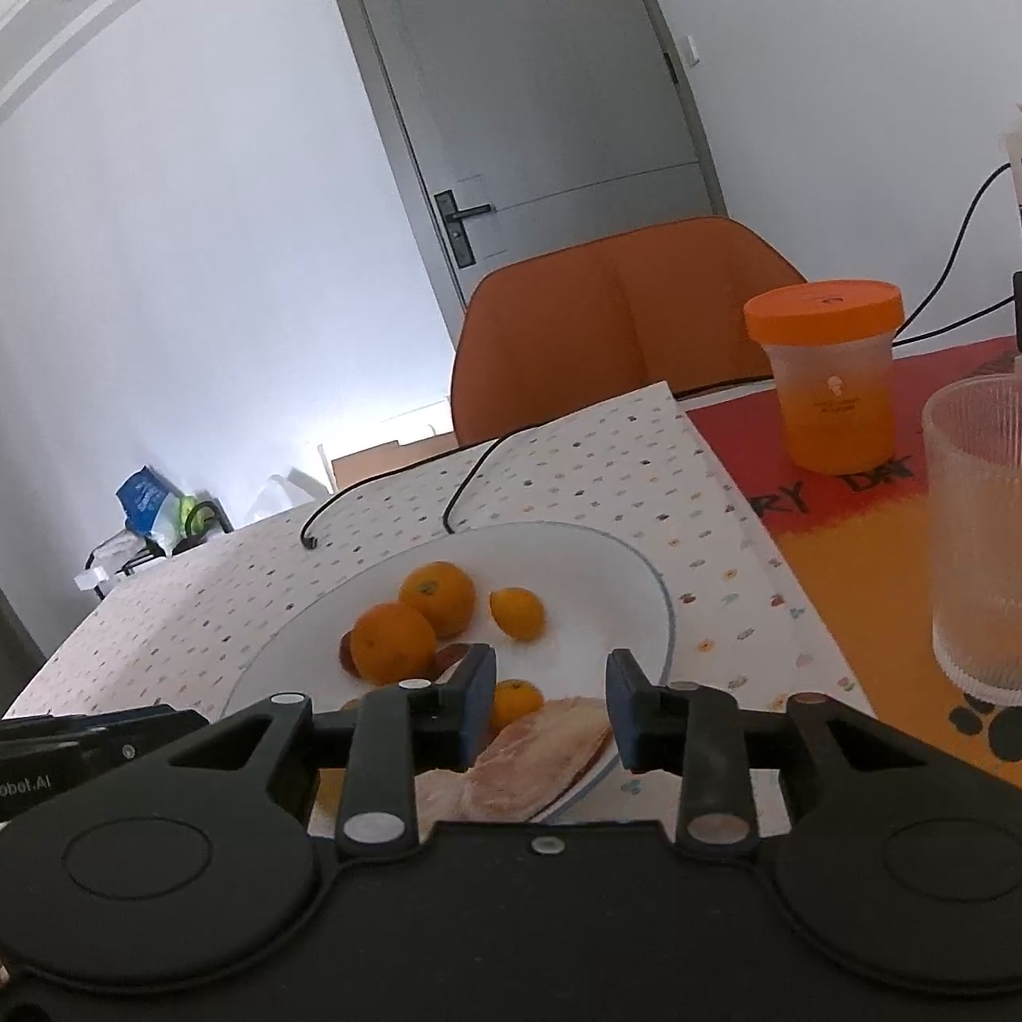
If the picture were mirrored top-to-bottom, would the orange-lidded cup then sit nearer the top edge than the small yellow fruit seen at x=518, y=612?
no
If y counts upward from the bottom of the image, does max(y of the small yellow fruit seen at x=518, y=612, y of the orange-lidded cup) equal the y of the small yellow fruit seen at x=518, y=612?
no
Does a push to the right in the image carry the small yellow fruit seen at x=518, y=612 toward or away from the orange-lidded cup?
toward
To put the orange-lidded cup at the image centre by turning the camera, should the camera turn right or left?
right
